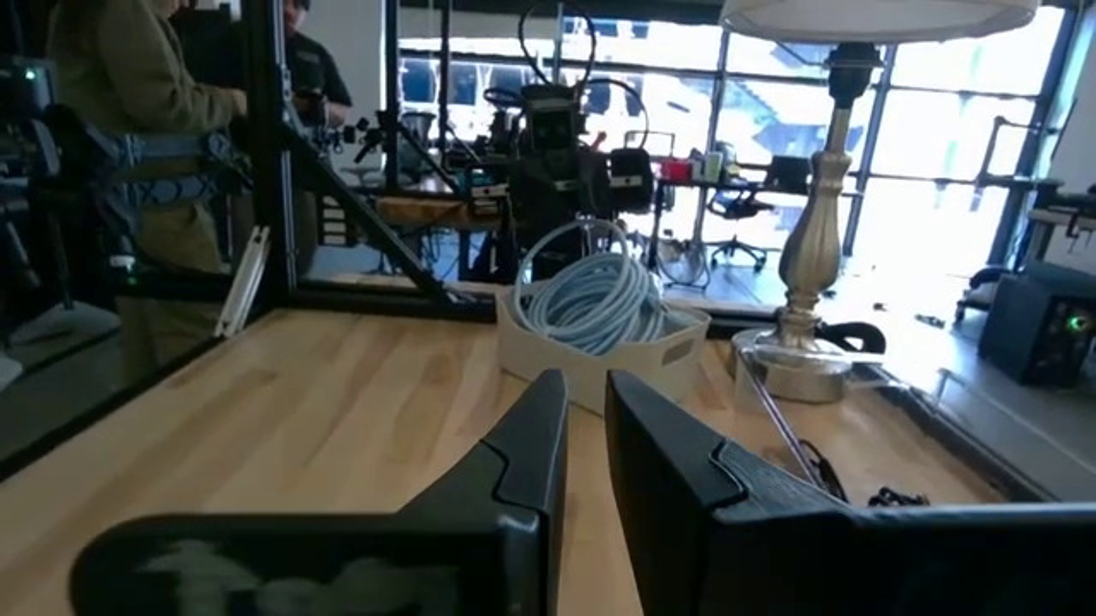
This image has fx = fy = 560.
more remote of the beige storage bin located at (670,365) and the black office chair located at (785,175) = black office chair
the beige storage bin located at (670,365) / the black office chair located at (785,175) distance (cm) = 366
